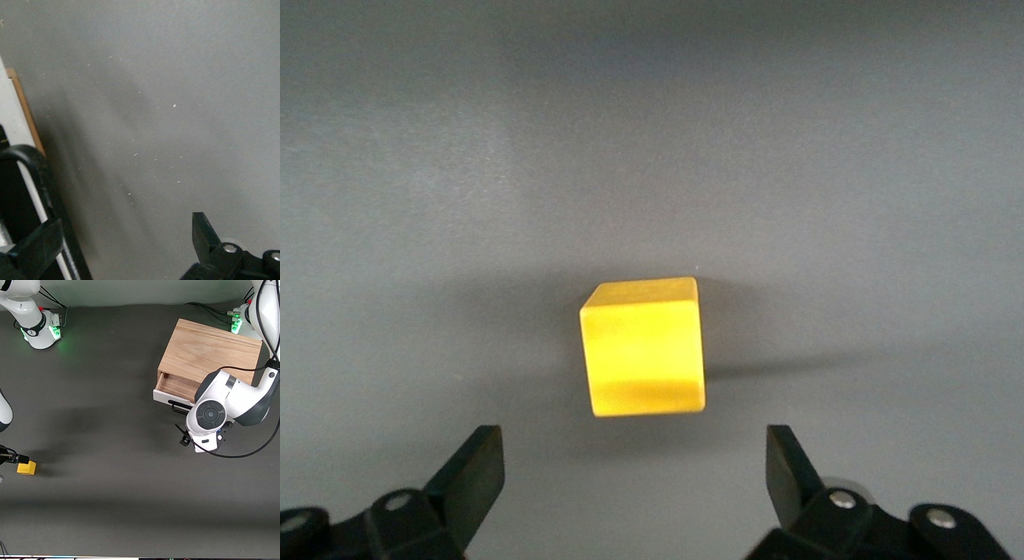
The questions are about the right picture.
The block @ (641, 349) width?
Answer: ~4.8 cm.
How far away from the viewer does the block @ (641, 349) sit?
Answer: ~18.4 cm.
